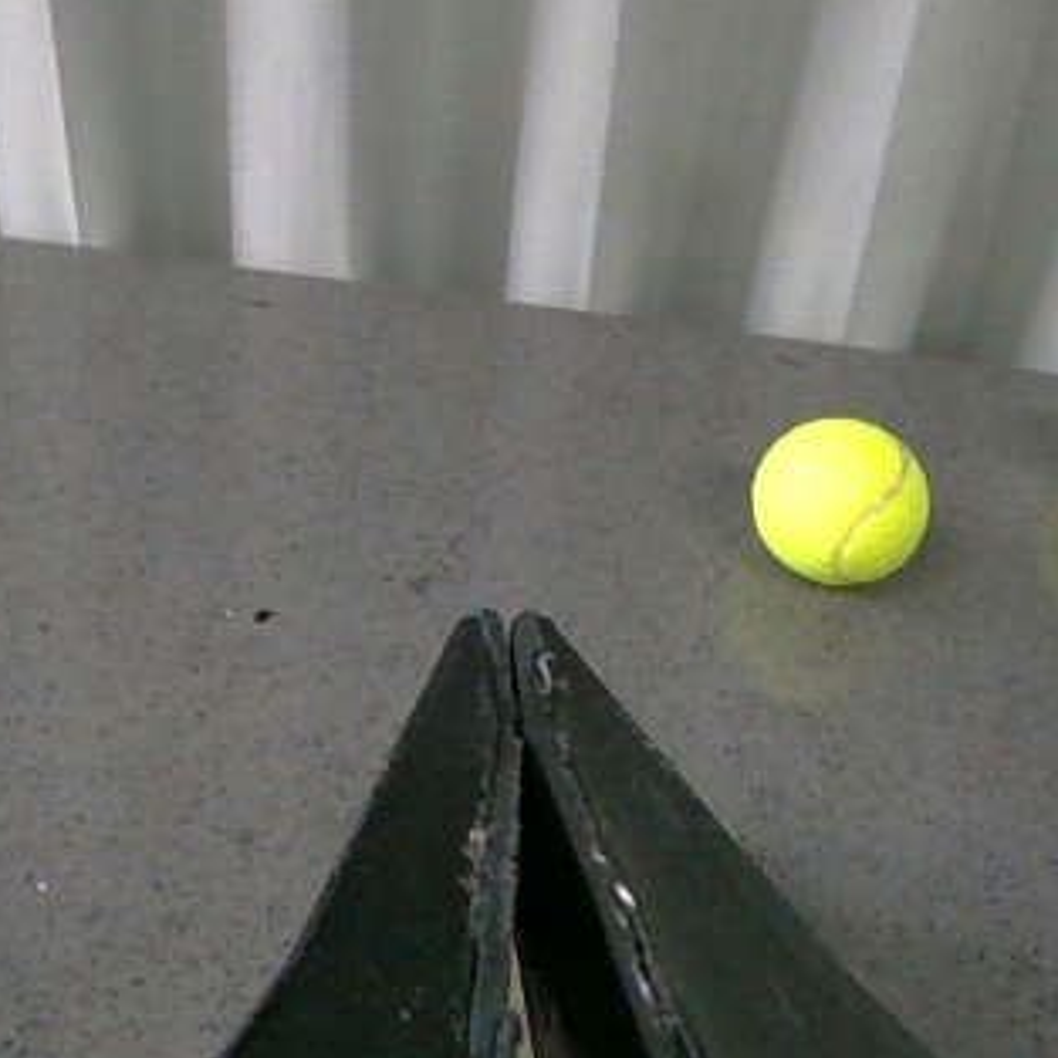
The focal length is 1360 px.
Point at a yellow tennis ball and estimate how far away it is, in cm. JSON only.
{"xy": [839, 485], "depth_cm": 51.8}
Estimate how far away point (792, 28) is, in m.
0.643
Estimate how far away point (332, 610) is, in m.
0.524
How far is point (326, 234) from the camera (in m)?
0.754
